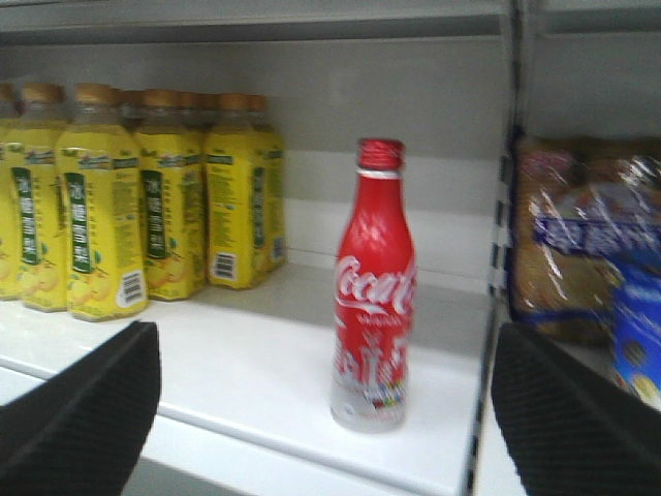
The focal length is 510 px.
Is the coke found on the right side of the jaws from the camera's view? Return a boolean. true
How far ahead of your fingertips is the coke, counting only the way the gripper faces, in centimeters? about 18 cm
